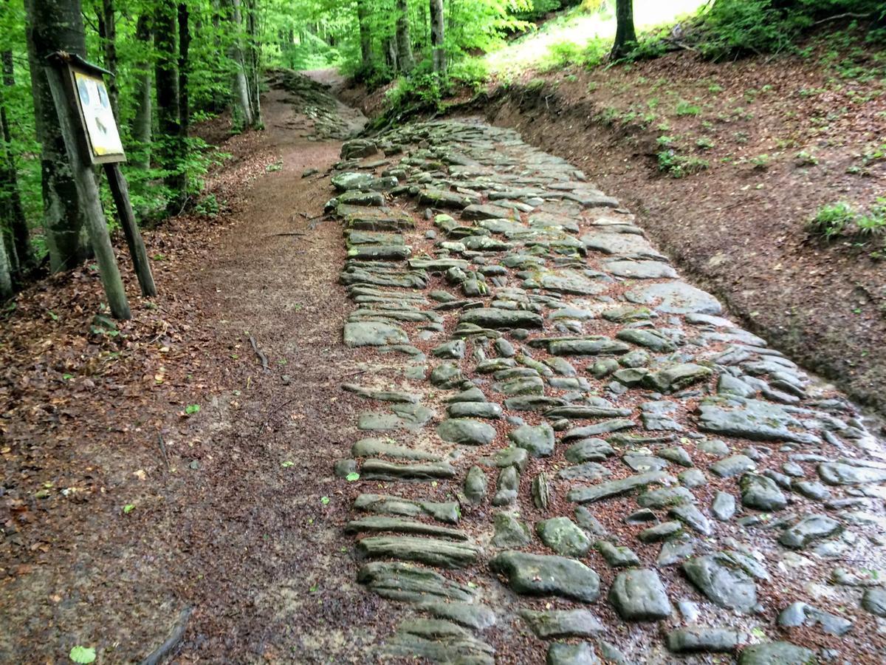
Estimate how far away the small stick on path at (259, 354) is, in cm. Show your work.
Opposite edges: (249, 334), (268, 370)
Actual size ~ 38.8 cm
Size in the image = sqrt((268 - 249)**2 + (370 - 334)**2) = 41 px
Focal length ~ 520 px
Distance from the camera = focal length * actual size / size in the image = 520 * 38.8 / 41 = 492.1 cm
